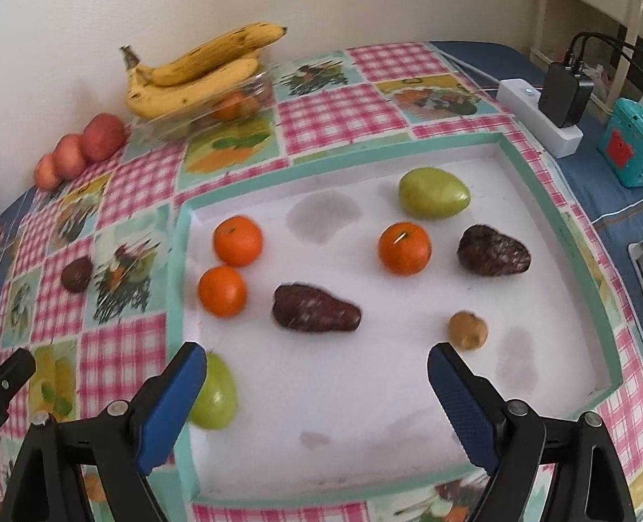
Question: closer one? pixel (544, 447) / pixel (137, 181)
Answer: Comparing pixel (544, 447) and pixel (137, 181), the smaller distance from the camera belongs to pixel (544, 447).

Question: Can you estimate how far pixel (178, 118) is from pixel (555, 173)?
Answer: The segment joining pixel (555, 173) and pixel (178, 118) has a length of 379 millimetres.

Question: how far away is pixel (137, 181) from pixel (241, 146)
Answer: The segment joining pixel (241, 146) and pixel (137, 181) has a length of 131 millimetres.

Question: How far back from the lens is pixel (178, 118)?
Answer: The photo places pixel (178, 118) at a depth of 269 millimetres.

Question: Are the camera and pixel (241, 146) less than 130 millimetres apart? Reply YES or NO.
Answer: NO

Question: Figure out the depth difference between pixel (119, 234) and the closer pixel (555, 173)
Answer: Along the optical axis, pixel (119, 234) is offset behind pixel (555, 173) by 48 millimetres.

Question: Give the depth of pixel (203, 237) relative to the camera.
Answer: Pixel (203, 237) is at a depth of 232 millimetres.

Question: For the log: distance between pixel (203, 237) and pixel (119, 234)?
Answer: A string stretched from pixel (203, 237) to pixel (119, 234) would measure 113 millimetres.

